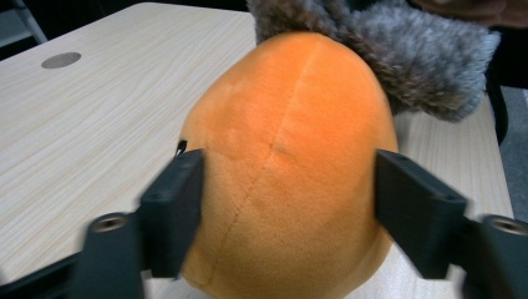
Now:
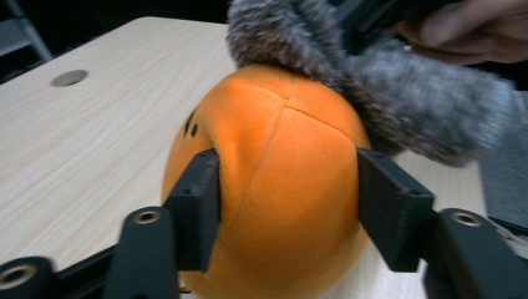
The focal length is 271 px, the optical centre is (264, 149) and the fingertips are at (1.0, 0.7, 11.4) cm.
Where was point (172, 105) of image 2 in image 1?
[168, 87]
